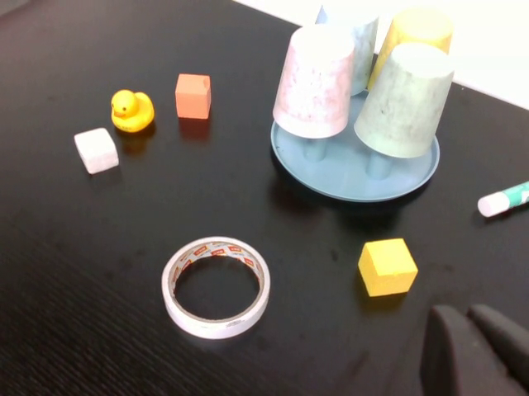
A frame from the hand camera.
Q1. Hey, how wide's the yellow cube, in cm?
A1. 5.0

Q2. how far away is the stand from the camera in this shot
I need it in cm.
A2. 53.2

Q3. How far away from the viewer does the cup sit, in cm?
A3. 44.4

